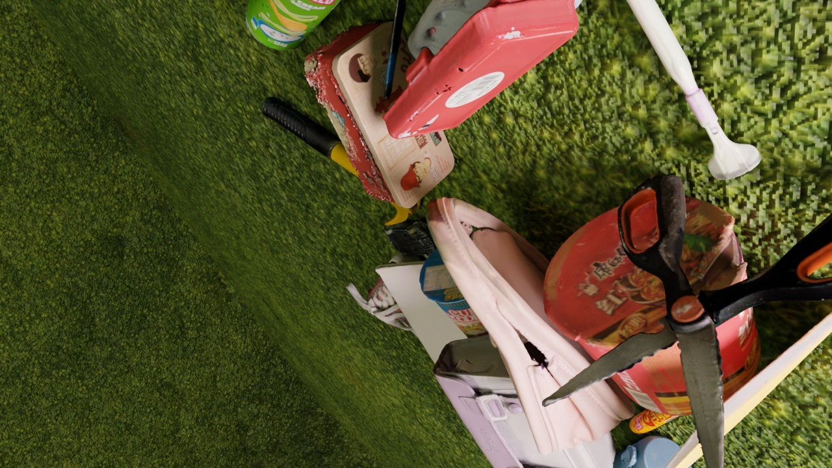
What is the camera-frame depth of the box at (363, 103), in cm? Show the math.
Edges: (341, 32), (426, 194)
Actual size parallel to the image plane: about 18.2 cm
Apparent size = sqrt((426 - 341)^2 + (194 - 32)^2) = 183 px
Focal length: about 600 px
Distance from the camera = focal length * actual size / apparent size = 600 * 18.2 / 183 = 59.7 cm
